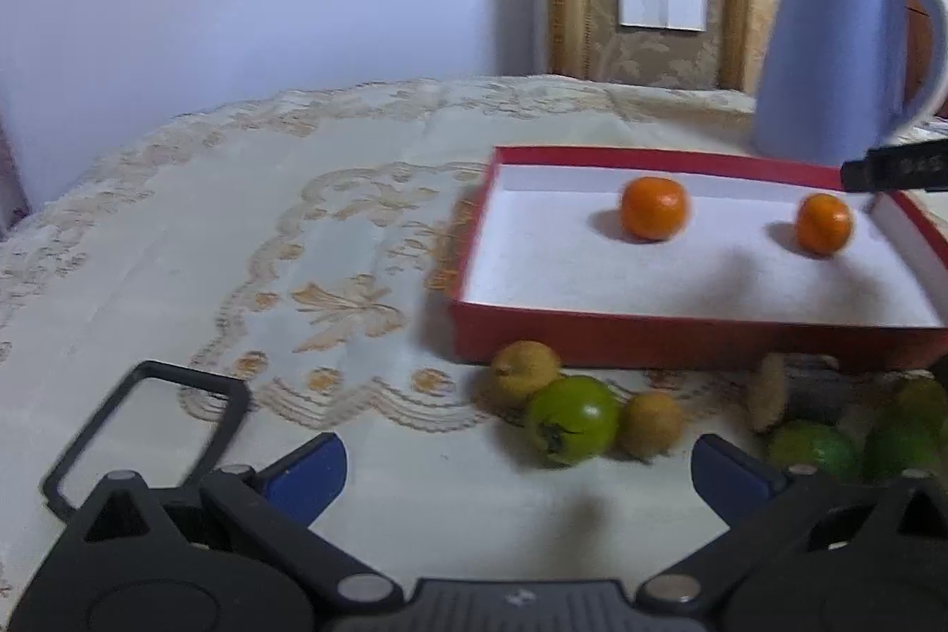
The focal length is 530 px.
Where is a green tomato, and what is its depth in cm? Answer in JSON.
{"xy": [572, 416], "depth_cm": 18.7}
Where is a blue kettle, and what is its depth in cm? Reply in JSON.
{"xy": [831, 85], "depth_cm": 38.3}
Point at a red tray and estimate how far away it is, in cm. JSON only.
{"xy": [549, 267], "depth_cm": 30.4}
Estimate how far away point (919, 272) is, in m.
0.298
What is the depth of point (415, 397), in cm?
22.7
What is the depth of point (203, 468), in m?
0.184
